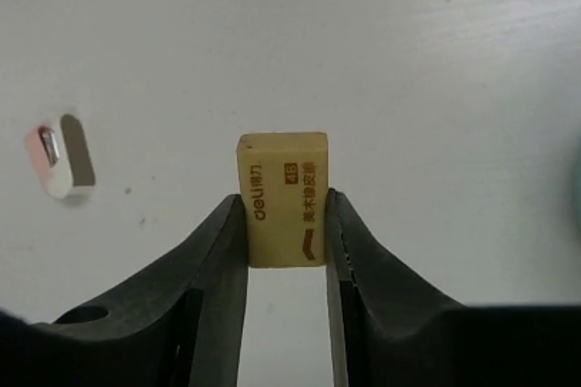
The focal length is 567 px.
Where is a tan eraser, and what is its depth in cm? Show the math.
Location: (280, 169)
Endpoints: (282, 133), (282, 267)
Size in pixels = 267 − 133 = 134 px
Actual size ≈ 3.5 cm
Distance from the camera = focal length × actual size / size in pixels = 567 × 3.5 / 134 = 14.8 cm
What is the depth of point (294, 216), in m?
0.141
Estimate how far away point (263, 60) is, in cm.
40.8
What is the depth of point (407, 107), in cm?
37.5
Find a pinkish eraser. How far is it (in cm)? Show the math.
Location: (60, 160)
Endpoints: (50, 122), (71, 196)
Size in pixels = √((71 − 50)² + (196 − 122)²) = 77 px
Actual size ≈ 6.0 cm
Distance from the camera = focal length × actual size / size in pixels = 567 × 6.0 / 77 = 44.2 cm
